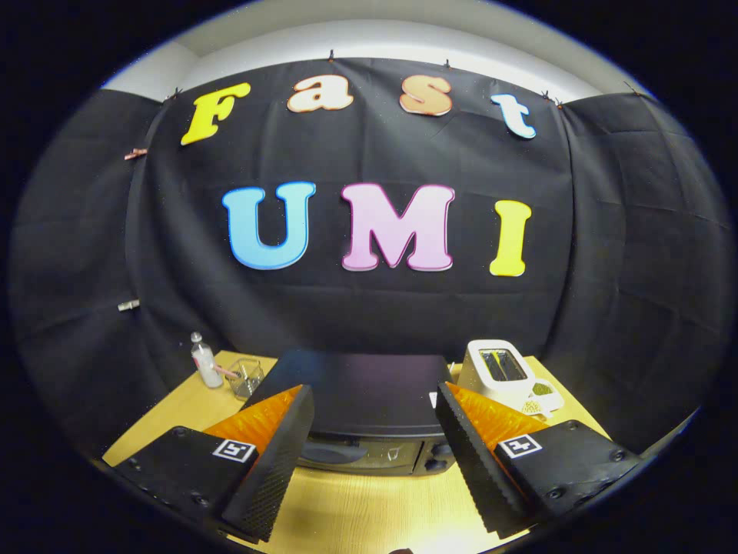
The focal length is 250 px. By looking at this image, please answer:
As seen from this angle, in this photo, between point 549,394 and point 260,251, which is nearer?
point 549,394

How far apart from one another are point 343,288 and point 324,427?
61.2 cm

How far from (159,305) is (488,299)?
4.419ft

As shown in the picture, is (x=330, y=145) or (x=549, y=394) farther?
(x=330, y=145)

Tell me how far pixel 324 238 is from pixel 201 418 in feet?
2.399

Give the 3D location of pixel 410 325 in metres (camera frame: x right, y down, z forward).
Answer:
(0.147, 0.197, 0.878)

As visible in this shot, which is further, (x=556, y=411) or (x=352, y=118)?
(x=352, y=118)

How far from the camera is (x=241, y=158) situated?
76.1 cm

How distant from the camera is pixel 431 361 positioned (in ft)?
1.452

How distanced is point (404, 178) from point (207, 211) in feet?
2.429

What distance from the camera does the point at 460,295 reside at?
86.3cm

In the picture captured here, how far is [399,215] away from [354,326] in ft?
1.531

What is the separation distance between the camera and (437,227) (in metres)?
0.822

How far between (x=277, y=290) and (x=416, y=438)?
73.5 cm

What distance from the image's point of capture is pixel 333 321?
87.2 centimetres

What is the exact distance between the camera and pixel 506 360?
46.6 cm

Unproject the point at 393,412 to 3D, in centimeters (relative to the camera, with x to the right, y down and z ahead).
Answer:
(3.5, 21.6, 30.4)

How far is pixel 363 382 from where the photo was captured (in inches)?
15.05

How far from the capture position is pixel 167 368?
0.762 meters

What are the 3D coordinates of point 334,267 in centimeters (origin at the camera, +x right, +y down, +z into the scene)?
(-11.5, -3.8, 84.3)

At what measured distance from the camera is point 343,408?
0.315 meters
